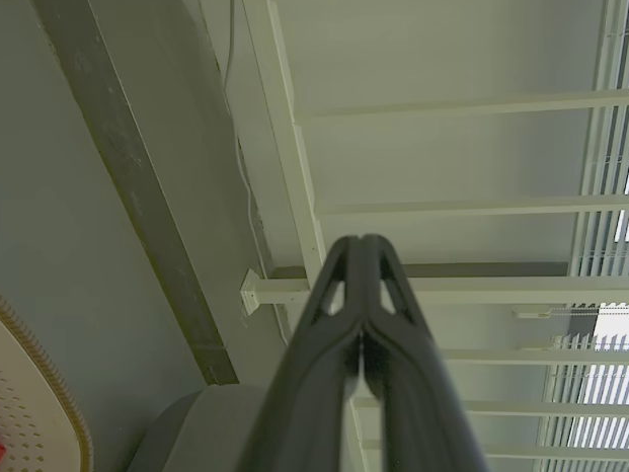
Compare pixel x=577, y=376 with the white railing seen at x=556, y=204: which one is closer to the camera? white railing seen at x=556, y=204
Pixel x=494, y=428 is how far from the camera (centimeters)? 117.3
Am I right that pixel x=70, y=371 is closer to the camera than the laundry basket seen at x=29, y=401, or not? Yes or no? No
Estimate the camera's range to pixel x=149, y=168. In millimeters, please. 692
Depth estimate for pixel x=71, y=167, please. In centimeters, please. 63.9
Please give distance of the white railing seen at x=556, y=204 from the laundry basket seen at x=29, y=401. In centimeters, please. 74.4
